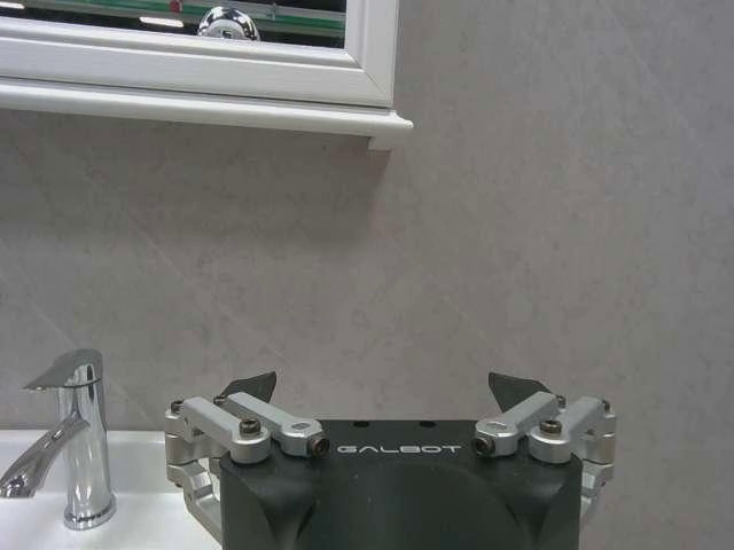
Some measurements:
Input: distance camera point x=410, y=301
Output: 56.8 centimetres.
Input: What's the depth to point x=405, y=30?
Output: 52.0 centimetres.
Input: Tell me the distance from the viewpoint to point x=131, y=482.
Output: 53.3 centimetres.
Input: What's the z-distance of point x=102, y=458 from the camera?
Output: 48.2 centimetres.
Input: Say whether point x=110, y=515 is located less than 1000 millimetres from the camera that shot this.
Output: Yes.
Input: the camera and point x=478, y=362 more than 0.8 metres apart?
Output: No.
